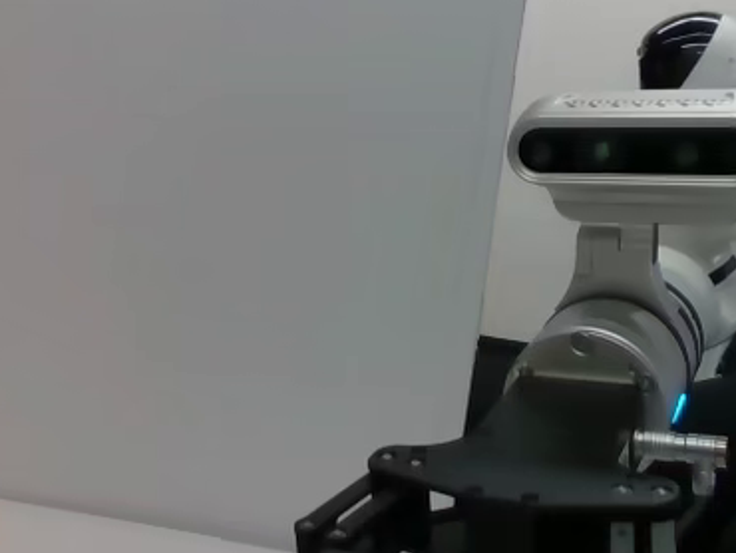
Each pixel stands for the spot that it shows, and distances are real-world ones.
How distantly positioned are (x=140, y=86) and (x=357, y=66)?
0.149 m

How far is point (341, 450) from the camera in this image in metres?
0.814

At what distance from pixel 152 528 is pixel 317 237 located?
0.228 meters

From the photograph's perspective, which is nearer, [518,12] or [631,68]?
[518,12]

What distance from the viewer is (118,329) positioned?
83.1 centimetres

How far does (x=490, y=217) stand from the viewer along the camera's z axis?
796 mm

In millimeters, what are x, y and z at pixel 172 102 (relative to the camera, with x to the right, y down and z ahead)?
(-133, -118, 818)

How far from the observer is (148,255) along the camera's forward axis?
2.709ft

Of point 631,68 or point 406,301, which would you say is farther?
point 631,68

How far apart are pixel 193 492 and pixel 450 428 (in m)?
0.183

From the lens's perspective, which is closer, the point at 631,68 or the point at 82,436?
the point at 82,436

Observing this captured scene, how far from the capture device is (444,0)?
31.17 inches

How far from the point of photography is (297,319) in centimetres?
81.5

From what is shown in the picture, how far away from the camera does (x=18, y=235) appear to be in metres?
0.836

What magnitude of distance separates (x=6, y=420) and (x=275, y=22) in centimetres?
33.4

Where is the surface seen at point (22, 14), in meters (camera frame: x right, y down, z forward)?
(-0.236, -0.180, 0.827)

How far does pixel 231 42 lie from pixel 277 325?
193 mm

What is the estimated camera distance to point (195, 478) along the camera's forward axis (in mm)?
830

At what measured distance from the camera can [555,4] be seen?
9.230ft

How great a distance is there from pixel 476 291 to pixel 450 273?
0.021m

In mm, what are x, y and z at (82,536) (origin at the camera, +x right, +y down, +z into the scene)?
(-183, 167, 776)
